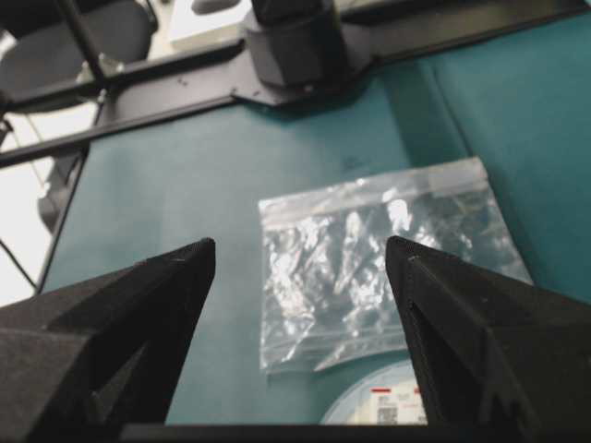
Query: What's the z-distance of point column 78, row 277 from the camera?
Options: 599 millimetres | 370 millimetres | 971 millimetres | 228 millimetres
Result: 599 millimetres
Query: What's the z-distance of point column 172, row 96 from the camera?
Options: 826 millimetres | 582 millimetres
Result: 826 millimetres
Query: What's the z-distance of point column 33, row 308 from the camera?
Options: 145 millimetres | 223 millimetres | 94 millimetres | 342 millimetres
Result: 94 millimetres
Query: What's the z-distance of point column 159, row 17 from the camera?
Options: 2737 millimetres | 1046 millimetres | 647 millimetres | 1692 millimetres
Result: 1692 millimetres
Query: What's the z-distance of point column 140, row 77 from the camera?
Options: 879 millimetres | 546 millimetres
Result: 879 millimetres
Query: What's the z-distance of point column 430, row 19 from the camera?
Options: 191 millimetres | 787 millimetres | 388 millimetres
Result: 787 millimetres
